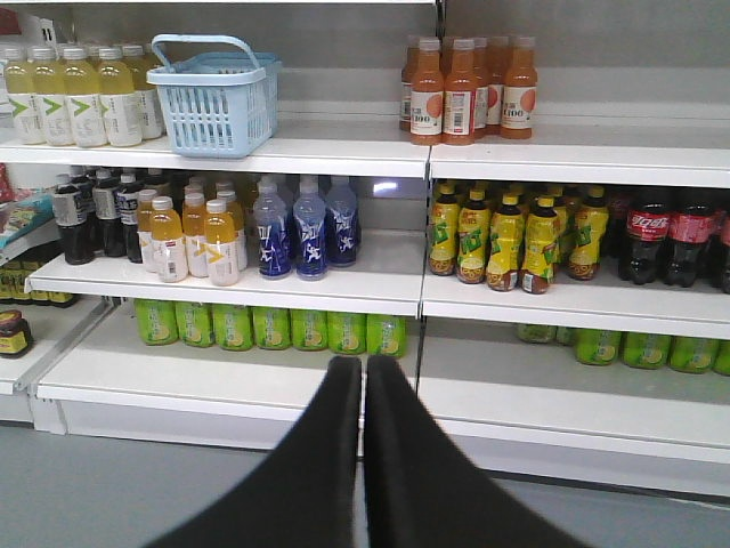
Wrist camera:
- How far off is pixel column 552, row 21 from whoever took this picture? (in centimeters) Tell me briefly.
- The distance between the lens and pixel column 552, row 21 is 123.3 cm.
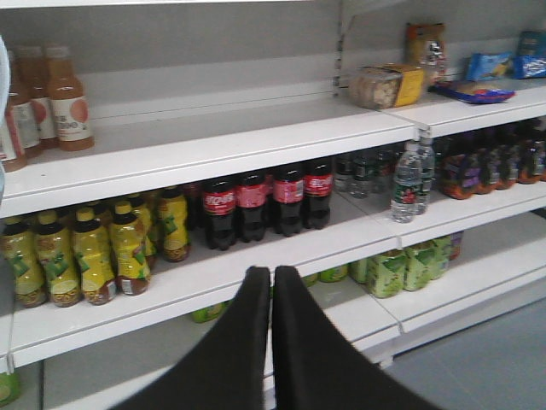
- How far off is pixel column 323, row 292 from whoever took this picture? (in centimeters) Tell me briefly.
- The distance between the lens and pixel column 323, row 292 is 128.4 cm.
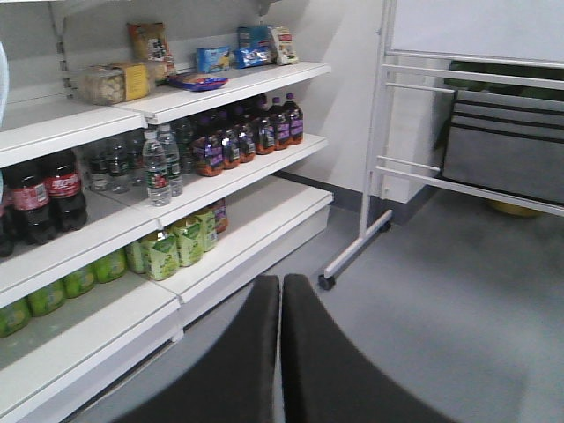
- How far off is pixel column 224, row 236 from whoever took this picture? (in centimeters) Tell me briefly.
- The distance between the lens and pixel column 224, row 236 is 160.2 cm.
